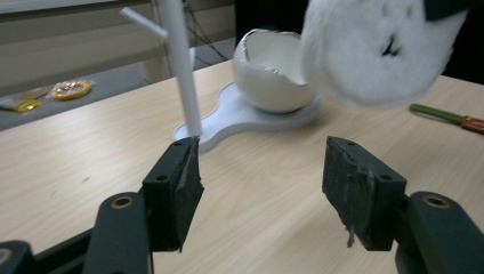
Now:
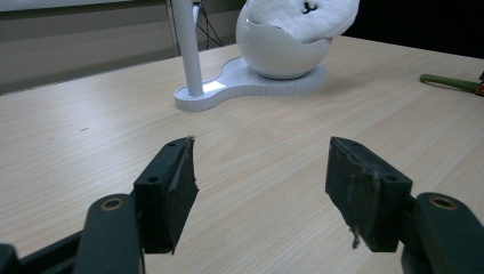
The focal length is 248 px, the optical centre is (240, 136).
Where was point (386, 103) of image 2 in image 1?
[379, 139]
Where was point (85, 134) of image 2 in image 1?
[87, 185]
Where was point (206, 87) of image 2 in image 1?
[204, 124]
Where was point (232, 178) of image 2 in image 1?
[239, 240]
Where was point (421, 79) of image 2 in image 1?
[410, 109]
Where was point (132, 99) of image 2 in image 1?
[131, 138]
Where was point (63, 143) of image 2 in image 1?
[66, 198]
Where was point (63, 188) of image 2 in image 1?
hidden
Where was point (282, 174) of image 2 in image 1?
[286, 233]
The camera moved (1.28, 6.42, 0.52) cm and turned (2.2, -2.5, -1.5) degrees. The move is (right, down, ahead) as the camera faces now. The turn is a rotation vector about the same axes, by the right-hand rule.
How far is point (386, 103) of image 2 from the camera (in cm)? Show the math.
Match in image 1: (379, 139)
Lens distortion: small
Without the rotation = (379, 139) rotated by (-2.2, 2.5, 1.5) degrees = (394, 153)
Shift in y = 153 - 103 = 50 px
Pixels from centre = 153 - 136 = 17 px
Depth = (focal length * move down - pixels from centre * move ahead) / shift = (248 * 6.42 - 17 * 0.52) / 50 = (1592.16 - 8.84) / 50 = 1583.32 / 50 = 31.7 cm
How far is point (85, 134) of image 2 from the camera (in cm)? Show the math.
Match in image 1: (87, 185)
Lens distortion: small
Without the rotation = (87, 185) rotated by (-2.2, 2.5, 1.5) degrees = (99, 190)
Shift in y = 190 - 134 = 56 px
Pixels from centre = 190 - 136 = 54 px
Depth = (focal length * move down - pixels from centre * move ahead) / shift = (248 * 6.42 - 54 * 0.52) / 56 = (1592.16 - 28.08) / 56 = 1564.08 / 56 = 27.9 cm
